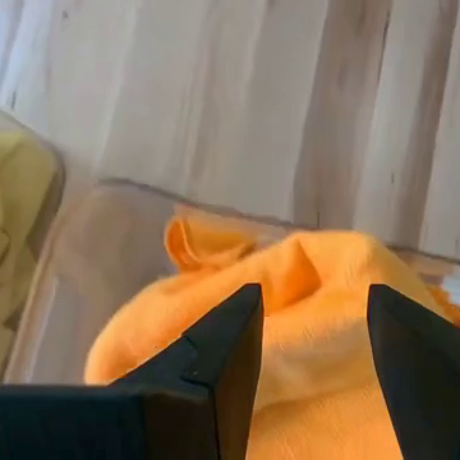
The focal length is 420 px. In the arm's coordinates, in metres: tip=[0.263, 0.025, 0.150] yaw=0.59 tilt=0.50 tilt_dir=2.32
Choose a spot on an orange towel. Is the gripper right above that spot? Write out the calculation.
Orange towel: pixel (321, 331)
Going straight down, the gripper lands at: (322, 300)
Error right in the picture ≈ 0.000 m
Error up in the picture ≈ -0.013 m
Picture right, in the arm's axes = (cos(yaw), sin(yaw)) = (cos(0.59), sin(0.59)) = (0.831, 0.556)
Picture up, in the arm's axes = (-sin(yaw), cos(yaw)) = (-0.556, 0.831)
Move = error right × picture right + error up × picture up = 0.000 × (0.831, 0.556) + (-0.013) × (-0.556, 0.831) = (0.007, -0.011) m
Target = tip + move = (0.263, 0.025) + (0.007, -0.011) = (0.270, 0.014) m
Length of the move = √(0.007² + (-0.011)²) = 0.013 m
Lined up (within 0.02 m)? 0.013 < 0.02, so yes
